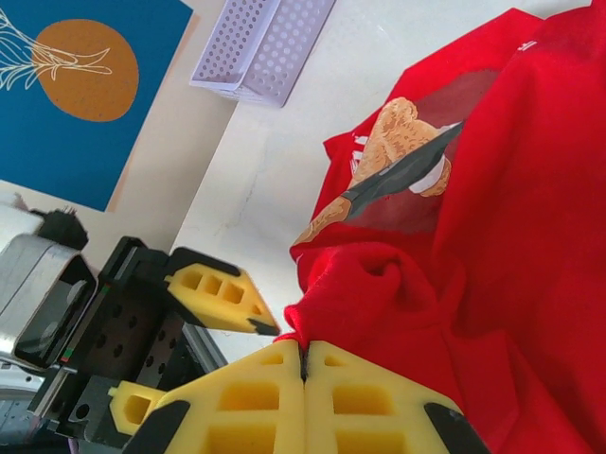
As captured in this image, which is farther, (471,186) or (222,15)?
(222,15)

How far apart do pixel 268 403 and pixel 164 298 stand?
15.8cm

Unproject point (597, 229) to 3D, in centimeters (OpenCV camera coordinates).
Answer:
(16.3, 0.1, 20.2)

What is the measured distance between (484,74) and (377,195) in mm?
123

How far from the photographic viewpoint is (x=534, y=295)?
0.706 feet

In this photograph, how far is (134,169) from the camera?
705 mm

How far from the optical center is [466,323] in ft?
0.771

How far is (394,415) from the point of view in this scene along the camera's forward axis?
61 millimetres

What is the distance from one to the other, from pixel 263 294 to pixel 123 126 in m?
0.441

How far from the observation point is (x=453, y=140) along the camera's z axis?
0.264 m

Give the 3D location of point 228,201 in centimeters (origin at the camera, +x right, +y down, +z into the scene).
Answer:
(-11.8, -4.1, 60.8)

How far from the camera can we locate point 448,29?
0.369 metres

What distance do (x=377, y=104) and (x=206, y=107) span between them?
1.444 ft

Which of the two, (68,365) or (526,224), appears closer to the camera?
(68,365)

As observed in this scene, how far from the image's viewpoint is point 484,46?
283mm

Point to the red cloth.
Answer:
(398, 285)

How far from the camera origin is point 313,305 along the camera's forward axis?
0.119 meters

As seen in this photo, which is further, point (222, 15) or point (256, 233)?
point (222, 15)
